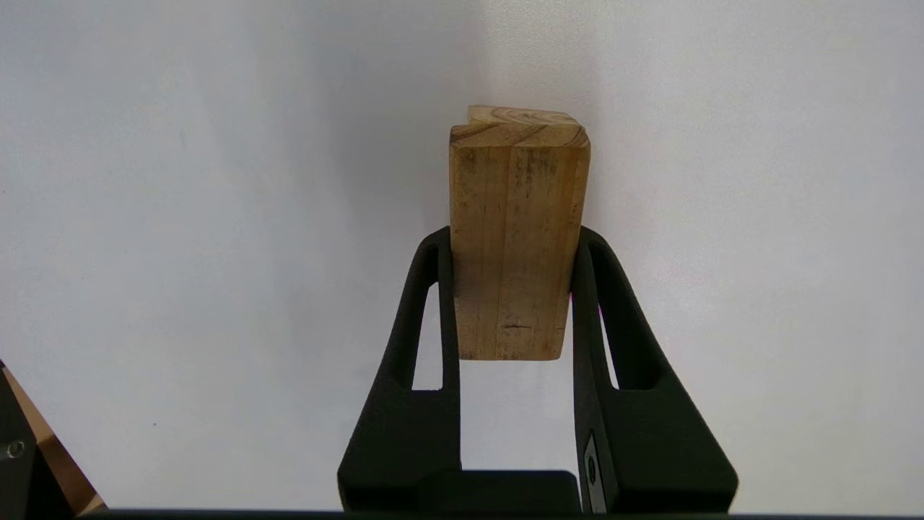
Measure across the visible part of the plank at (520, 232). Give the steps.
Physical size ≈ 3.5 cm
Endpoints: (450, 232), (578, 233)
Size in pixels = √((578 − 450)² + (233 − 232)²) = 128 px
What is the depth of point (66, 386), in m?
0.210
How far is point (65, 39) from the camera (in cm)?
15.3
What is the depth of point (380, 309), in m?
0.200
